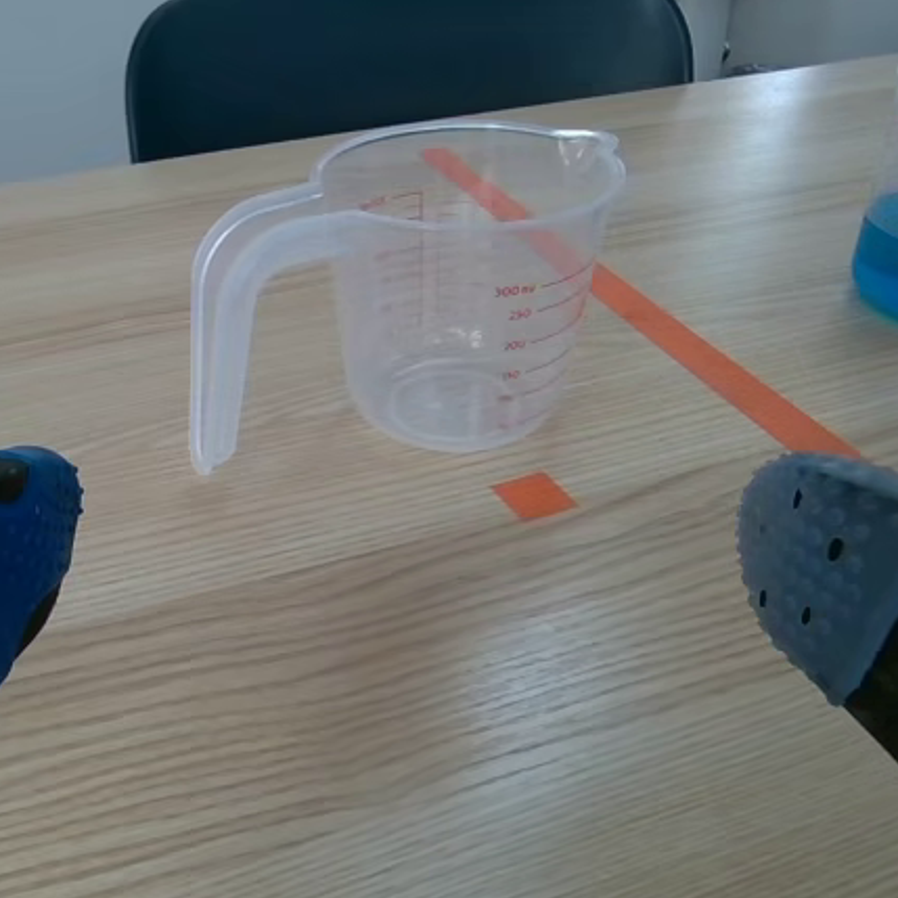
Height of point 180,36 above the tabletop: 5.4 cm
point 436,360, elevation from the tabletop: 3.9 cm
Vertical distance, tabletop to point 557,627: 0.0 cm
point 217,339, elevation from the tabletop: 5.4 cm
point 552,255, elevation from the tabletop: 7.3 cm
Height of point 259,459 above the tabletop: 0.0 cm
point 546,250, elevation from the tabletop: 7.5 cm
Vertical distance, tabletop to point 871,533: 11.3 cm
